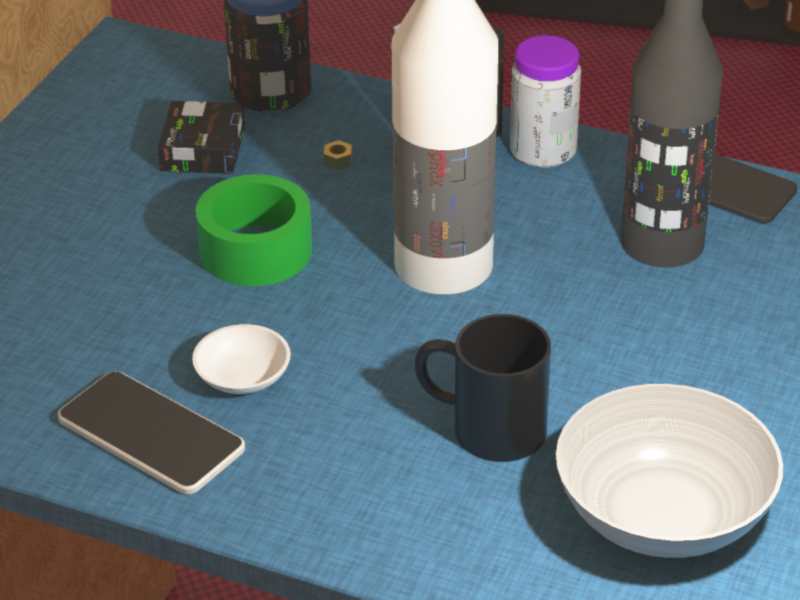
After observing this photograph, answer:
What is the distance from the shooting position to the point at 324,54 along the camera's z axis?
3.753 metres

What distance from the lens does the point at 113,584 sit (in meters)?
2.576

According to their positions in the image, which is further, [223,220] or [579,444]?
[223,220]

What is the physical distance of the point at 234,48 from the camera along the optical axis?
2019 millimetres

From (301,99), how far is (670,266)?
425 millimetres

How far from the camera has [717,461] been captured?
5.397ft

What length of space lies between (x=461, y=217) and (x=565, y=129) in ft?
0.705

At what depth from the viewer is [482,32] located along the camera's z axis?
169.7 centimetres

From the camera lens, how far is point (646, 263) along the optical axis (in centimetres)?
186.4

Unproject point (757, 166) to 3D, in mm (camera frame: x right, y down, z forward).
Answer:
(339, -126, 1979)

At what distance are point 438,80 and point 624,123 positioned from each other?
192.0 cm

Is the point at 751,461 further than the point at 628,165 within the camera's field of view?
No

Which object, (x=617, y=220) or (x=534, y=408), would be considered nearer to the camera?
(x=534, y=408)

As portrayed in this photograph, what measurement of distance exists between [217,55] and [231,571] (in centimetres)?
70.4

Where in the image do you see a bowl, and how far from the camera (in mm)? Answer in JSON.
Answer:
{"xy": [668, 469], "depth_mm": 1655}

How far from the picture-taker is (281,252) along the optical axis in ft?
6.010

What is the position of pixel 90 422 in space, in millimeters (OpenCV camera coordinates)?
(-252, 100, 1699)

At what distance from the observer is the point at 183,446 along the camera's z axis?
1.677 metres
